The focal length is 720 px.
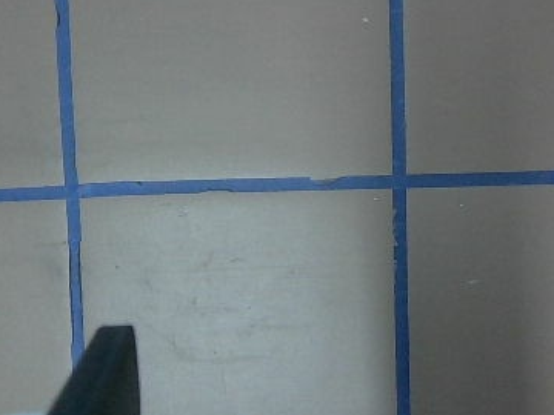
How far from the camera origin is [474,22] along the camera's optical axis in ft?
1.611

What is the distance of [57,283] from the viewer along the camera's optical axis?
541 mm

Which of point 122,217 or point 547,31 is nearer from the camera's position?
point 547,31

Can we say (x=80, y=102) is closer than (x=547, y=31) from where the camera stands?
No

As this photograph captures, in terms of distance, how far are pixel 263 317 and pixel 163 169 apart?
13.0 centimetres

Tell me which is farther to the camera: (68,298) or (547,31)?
(68,298)

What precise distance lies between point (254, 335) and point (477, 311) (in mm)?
162

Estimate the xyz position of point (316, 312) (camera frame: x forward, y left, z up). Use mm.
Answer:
(526, -29, -76)

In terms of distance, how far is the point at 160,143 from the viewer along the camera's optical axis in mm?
521

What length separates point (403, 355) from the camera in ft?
1.722

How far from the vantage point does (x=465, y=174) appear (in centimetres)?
50.5

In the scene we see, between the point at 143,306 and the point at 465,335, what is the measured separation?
23.4 cm

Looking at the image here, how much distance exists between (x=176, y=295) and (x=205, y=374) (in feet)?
0.203

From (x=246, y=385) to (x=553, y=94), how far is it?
11.91 inches

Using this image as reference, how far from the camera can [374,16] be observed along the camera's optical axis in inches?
19.54

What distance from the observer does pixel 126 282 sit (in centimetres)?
53.6

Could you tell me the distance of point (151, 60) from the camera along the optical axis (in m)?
0.514

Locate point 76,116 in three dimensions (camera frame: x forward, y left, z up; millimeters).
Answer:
(524, 145, 67)

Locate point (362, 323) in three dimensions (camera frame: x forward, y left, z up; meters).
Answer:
(0.524, -0.062, -0.084)

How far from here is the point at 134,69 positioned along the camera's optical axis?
0.516 meters

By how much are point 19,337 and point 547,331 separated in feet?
1.266
